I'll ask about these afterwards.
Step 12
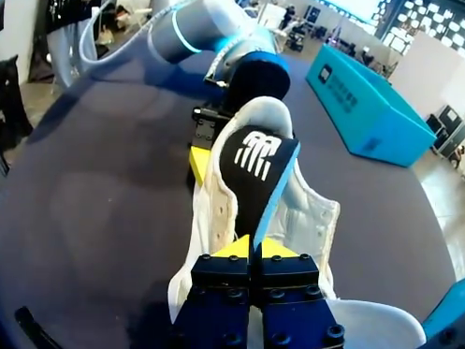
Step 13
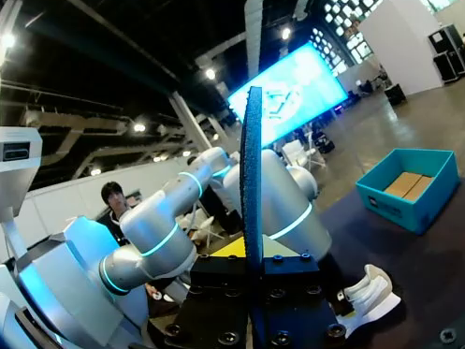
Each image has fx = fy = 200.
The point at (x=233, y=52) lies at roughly five thousand nine hundred eighty-nine millimetres from the camera.
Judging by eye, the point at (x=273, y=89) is one thousand seven hundred four millimetres from the camera.
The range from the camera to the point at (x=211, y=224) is four thousand four hundred ninety millimetres.
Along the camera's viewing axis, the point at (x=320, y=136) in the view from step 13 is four thousand six hundred ninety millimetres out.
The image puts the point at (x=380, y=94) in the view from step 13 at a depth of five thousand one hundred fifty-seven millimetres.
